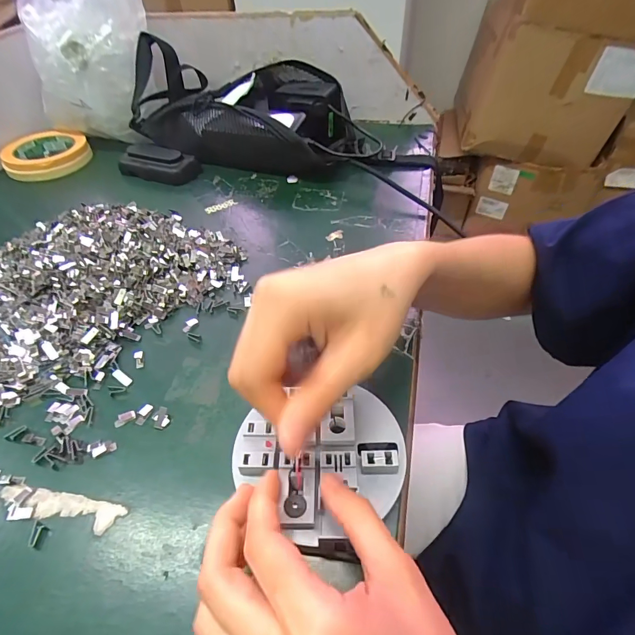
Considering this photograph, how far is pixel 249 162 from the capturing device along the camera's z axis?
49.9cm

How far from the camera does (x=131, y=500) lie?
238 millimetres

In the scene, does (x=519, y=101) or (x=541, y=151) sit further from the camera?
(x=541, y=151)

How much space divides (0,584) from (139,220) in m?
0.323

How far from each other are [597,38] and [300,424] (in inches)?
54.89

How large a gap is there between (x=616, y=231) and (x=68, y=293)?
42.3 centimetres

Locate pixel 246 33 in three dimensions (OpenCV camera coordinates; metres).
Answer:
(-0.099, -0.397, 0.549)

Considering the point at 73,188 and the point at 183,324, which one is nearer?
the point at 183,324

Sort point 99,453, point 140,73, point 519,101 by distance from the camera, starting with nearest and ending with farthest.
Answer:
point 99,453, point 140,73, point 519,101

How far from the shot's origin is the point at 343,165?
1.578 ft

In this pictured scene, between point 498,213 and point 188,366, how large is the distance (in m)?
1.445

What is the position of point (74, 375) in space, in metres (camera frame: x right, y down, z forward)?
(-0.184, 0.044, 0.299)

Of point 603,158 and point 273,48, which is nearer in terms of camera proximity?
point 273,48

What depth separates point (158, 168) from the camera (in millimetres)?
502

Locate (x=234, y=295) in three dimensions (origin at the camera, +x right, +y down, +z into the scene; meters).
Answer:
(-0.074, -0.020, 0.353)

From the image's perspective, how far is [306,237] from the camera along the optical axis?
404mm

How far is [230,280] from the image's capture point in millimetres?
367

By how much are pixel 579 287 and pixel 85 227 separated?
1.461 feet

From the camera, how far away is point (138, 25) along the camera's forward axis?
52.8 cm

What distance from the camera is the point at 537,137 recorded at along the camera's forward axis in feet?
4.009

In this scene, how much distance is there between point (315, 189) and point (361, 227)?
0.092 meters

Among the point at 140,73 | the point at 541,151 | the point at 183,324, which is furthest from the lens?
the point at 541,151

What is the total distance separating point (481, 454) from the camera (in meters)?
0.366
